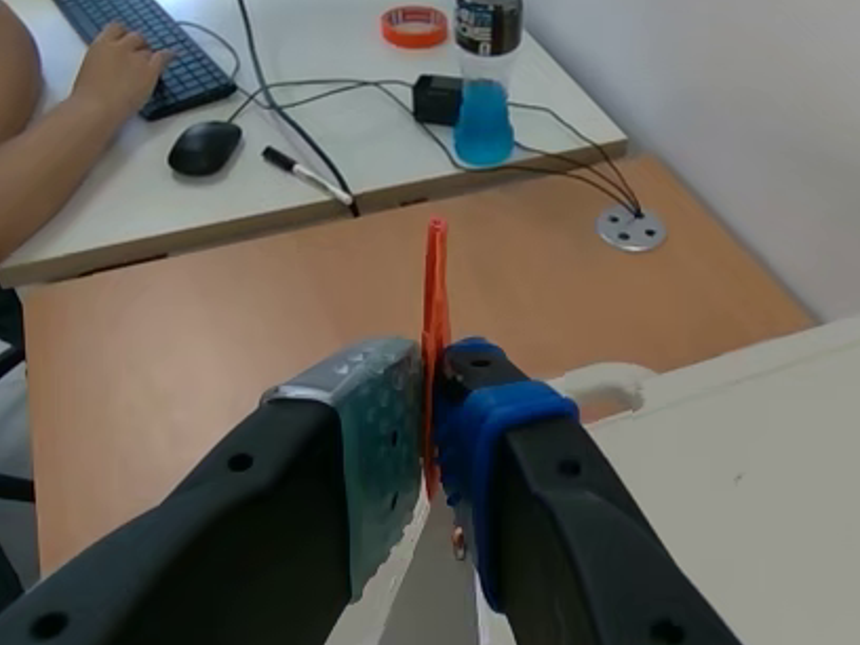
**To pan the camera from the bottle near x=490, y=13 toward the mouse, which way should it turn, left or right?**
left

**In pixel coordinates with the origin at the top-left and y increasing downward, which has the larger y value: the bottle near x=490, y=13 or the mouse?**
the mouse

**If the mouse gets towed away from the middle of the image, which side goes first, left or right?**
left

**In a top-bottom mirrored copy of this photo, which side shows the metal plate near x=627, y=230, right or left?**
right

